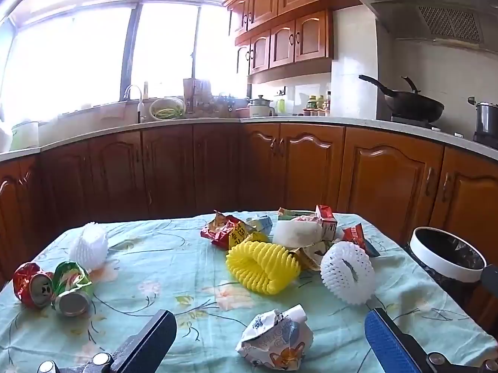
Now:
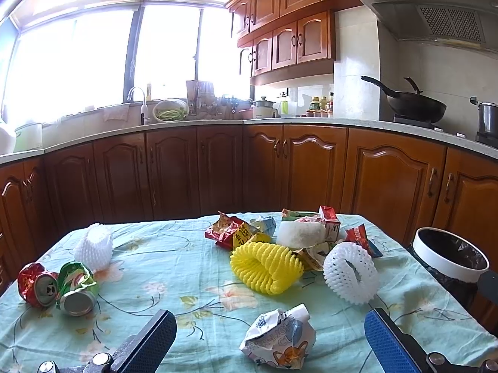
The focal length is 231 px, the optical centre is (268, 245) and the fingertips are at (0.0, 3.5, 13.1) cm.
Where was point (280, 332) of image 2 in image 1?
[277, 334]
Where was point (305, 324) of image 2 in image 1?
[302, 325]
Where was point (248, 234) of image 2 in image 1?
[244, 233]
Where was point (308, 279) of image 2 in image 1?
[305, 278]
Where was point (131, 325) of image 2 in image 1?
[126, 326]
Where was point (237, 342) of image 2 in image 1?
[234, 343]
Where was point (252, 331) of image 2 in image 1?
[248, 332]
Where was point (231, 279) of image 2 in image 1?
[227, 279]
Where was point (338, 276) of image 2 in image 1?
[335, 275]
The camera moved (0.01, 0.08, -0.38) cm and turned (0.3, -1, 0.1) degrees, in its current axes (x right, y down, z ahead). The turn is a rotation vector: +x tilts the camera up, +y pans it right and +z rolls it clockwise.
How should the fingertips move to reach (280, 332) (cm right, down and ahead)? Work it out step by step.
In image 1: (277, 334)
Lens distortion: small
Corrected for the turn = (277, 334) rotated by (-0.3, 1, -0.1) degrees = (281, 335)
Parallax in y = 335 - 332 = 3 px, too small to triangulate
Depth by eye ≈ 19.9 cm
Right of the camera ≈ 1.1 cm
Down from the camera ≈ 8.0 cm
Offset = (right, down, depth) - fingertips = (1.1, 8.0, 19.9) - (0.0, 3.5, 13.1) = (1.1, 4.5, 6.8) cm
Would closing now pinch that exact spot? no
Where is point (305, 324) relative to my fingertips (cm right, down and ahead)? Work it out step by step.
In image 1: (302, 325)
Lens distortion: small
Corrected for the turn = (302, 325) rotated by (-0.3, 1, -0.1) degrees = (306, 327)
Parallax in y = 327 - 324 = 3 px, too small to triangulate
Depth by eye ≈ 19.7 cm
Right of the camera ≈ 3.3 cm
Down from the camera ≈ 7.2 cm
Offset = (right, down, depth) - fingertips = (3.3, 7.2, 19.7) - (0.0, 3.5, 13.1) = (3.3, 3.7, 6.6) cm
Would closing now pinch that exact spot? no
